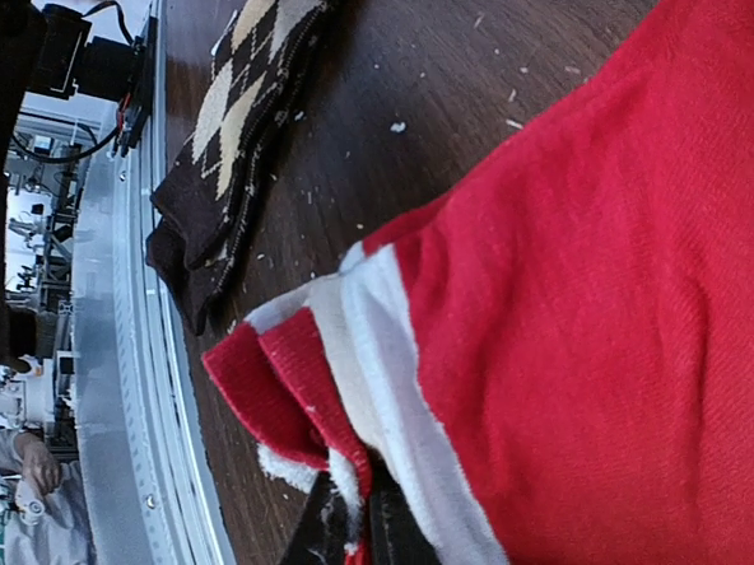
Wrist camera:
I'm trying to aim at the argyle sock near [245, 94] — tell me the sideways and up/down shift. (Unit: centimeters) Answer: left by 4.4 centimeters, up by 8.2 centimeters
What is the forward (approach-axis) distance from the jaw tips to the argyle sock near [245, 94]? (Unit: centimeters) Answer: roughly 10.8 centimeters
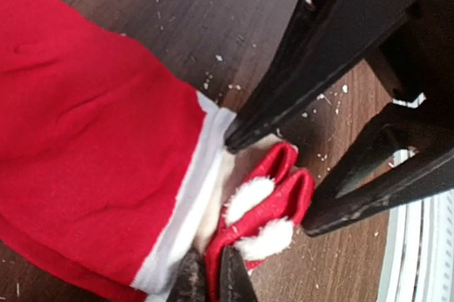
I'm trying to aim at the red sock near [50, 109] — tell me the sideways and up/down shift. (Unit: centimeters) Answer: left by 5.2 centimeters, up by 5.0 centimeters
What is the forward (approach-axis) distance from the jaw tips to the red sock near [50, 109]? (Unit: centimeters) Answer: roughly 1.5 centimeters
